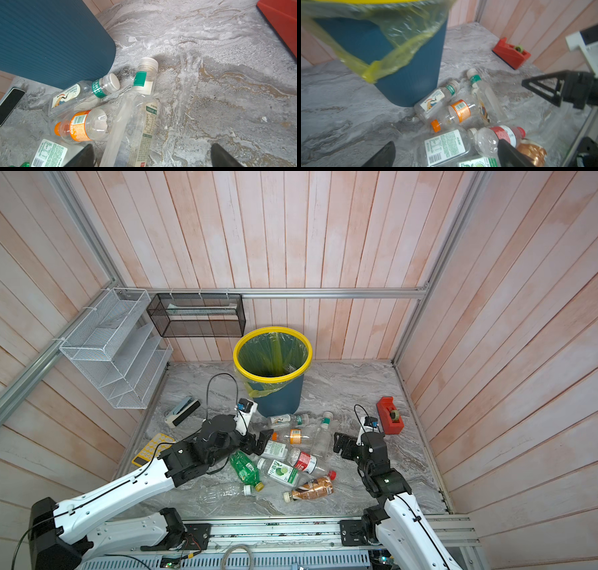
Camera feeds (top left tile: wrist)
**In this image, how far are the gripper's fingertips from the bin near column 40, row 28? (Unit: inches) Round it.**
Approx. 10 in.

